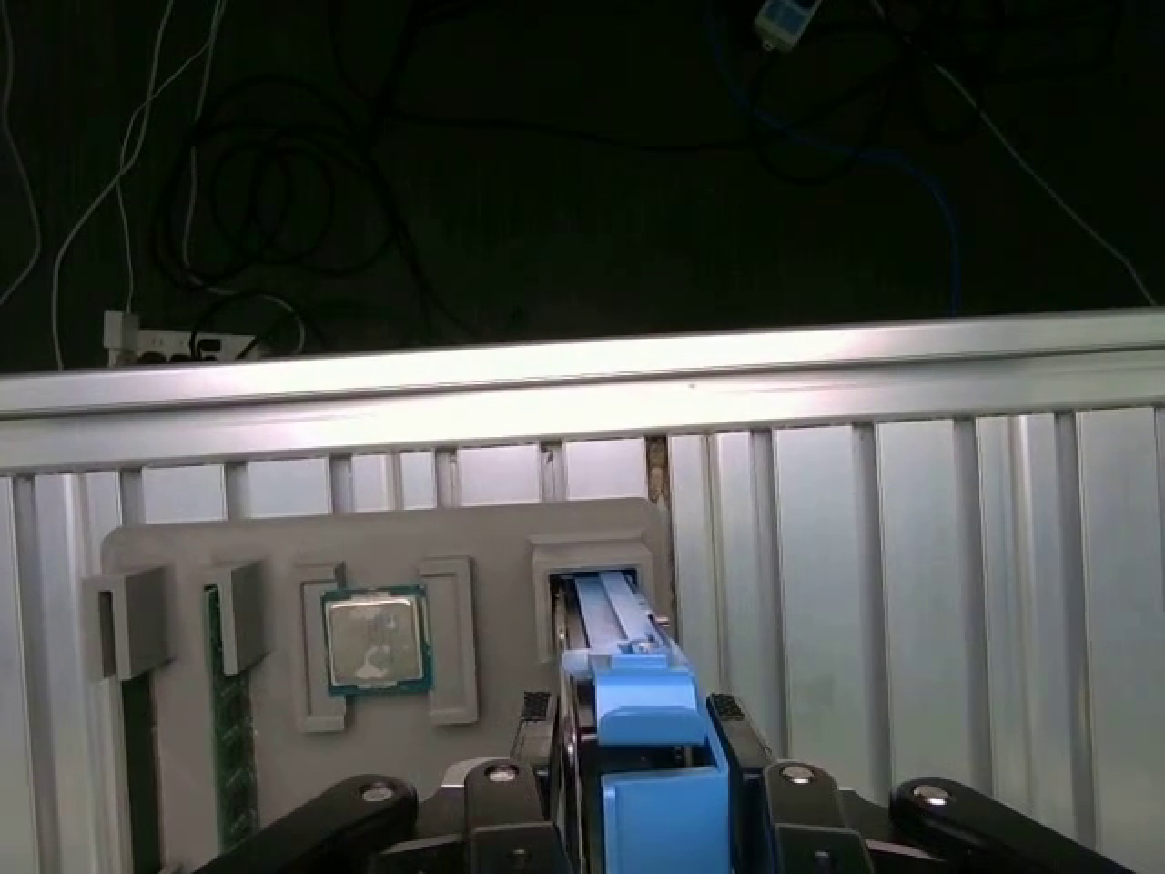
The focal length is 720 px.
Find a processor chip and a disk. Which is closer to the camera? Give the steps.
Processor chip: pixel (379, 640), depth ~ 25.3 cm
Disk: pixel (639, 774), depth ~ 11.6 cm
Depths: 11.6 < 25.3
Answer: disk
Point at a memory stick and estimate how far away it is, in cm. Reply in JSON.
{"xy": [230, 731], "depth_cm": 24.8}
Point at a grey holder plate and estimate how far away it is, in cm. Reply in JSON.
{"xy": [273, 547], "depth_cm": 26.2}
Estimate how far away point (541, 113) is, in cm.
111.1
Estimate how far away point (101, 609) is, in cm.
24.1
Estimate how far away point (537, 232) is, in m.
1.11
